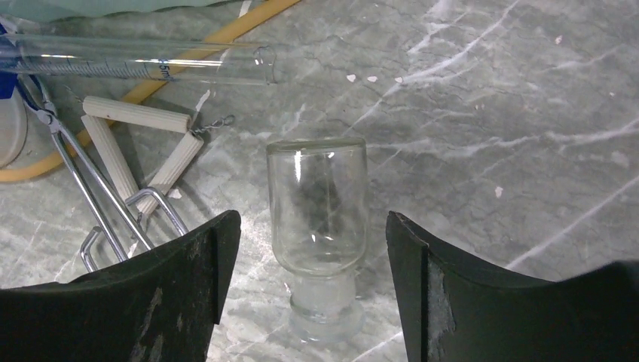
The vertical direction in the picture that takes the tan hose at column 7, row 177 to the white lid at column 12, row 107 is up.
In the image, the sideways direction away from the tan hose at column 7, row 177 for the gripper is right.
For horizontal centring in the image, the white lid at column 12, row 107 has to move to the right.
